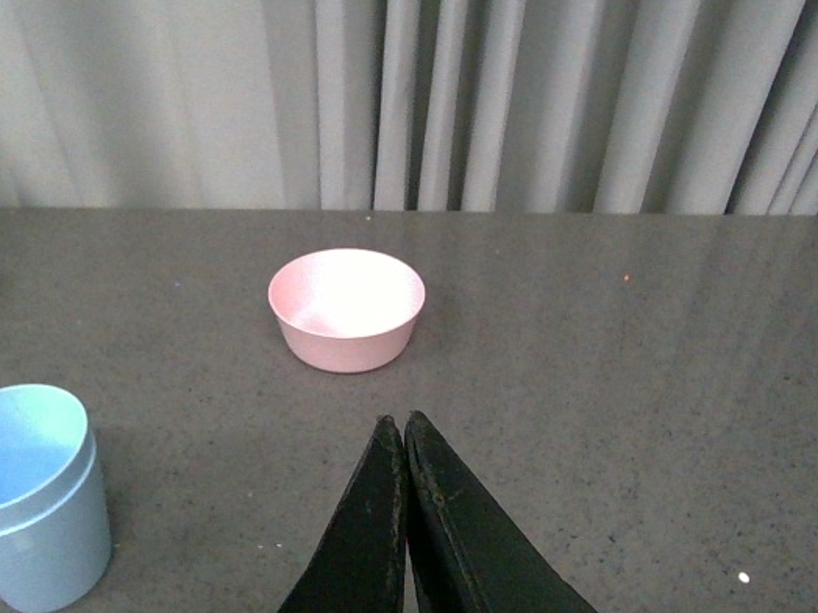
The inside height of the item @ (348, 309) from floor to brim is 4.4 centimetres.
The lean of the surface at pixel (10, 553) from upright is 6°.
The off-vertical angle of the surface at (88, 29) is 3°.
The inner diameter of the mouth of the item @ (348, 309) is 11.3 centimetres.
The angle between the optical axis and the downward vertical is 56°.
